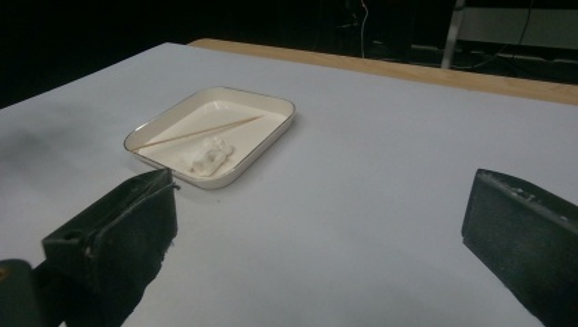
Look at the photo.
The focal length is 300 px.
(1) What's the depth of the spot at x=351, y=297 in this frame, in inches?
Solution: Close to 7.1 in.
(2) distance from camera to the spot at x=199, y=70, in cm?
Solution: 50.3 cm.
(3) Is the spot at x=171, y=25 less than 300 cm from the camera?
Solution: Yep
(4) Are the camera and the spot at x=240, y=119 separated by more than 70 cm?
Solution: Nope
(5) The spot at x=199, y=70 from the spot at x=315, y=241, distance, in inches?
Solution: 15.7 in or so.
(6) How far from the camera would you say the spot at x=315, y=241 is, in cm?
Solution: It's 21.5 cm away.
